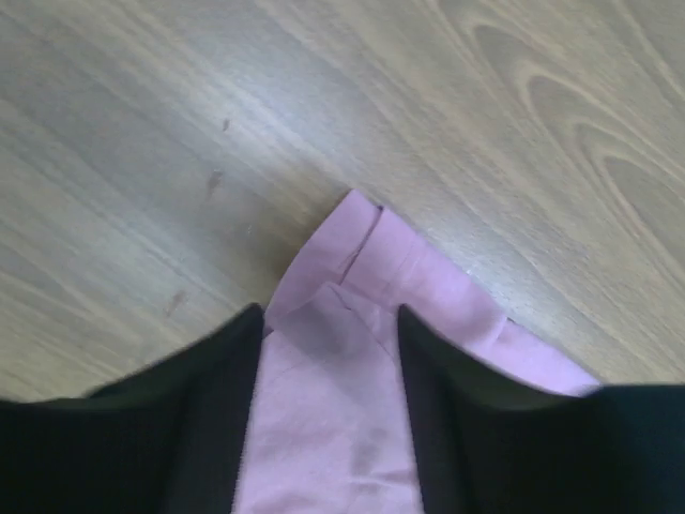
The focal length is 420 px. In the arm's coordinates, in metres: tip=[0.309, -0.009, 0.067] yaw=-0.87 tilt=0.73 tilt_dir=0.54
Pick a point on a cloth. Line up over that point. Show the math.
Cloth: at (329, 449)
Spot straight below the gripper: (315, 283)
Offset right in the picture ≈ 0.006 m
Offset up in the picture ≈ -0.087 m
Picture right, in the arm's axes = (cos(yaw), sin(yaw)) = (cos(-0.87), sin(-0.87)) = (0.645, -0.764)
Picture up, in the arm's axes = (-sin(yaw), cos(yaw)) = (0.764, 0.645)
Move = offset right · picture right + offset up · picture up = 0.006 · (0.645, -0.764) + (-0.087) · (0.764, 0.645) = (-0.063, -0.061) m
Goal = tip + move = (0.309, -0.009) + (-0.063, -0.061) = (0.246, -0.070) m
Distance to move = √((-0.063)² + (-0.061)²) = 0.088 m
Lined up before the move (within 0.02 m)? 0.088 ≥ 0.02, so no
